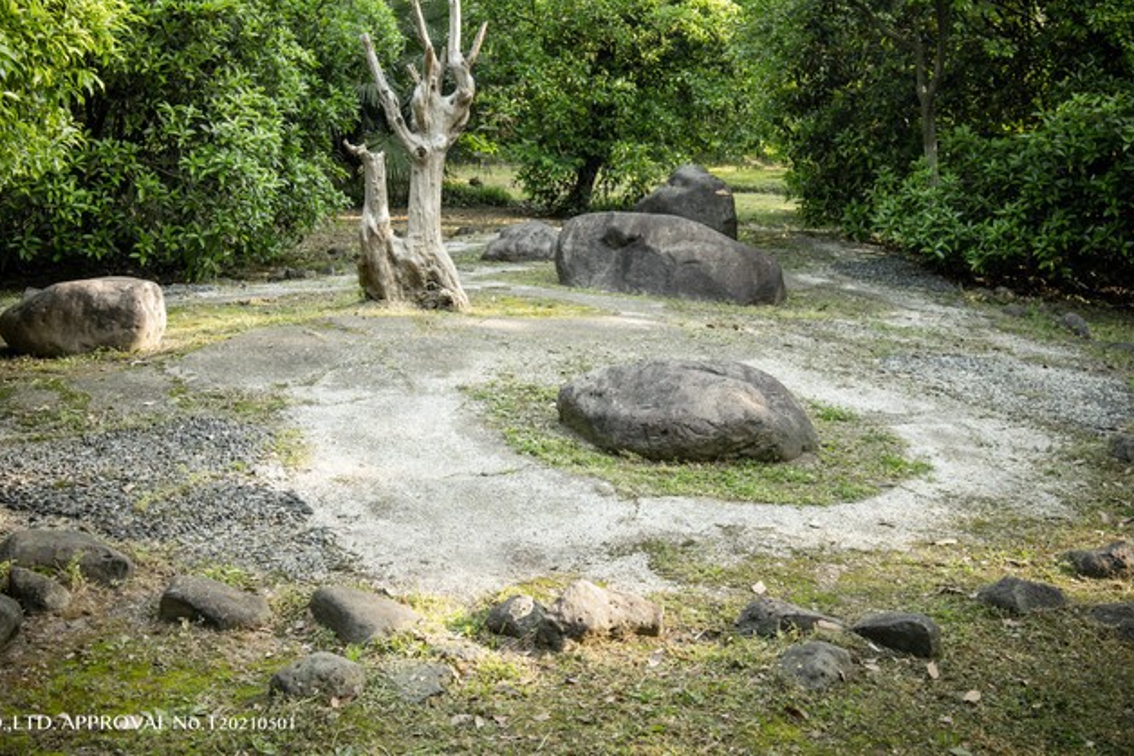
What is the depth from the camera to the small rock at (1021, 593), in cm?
427.3
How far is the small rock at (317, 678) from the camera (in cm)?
350.2
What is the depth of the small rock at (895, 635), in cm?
386.7
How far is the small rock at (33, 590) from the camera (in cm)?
398.6
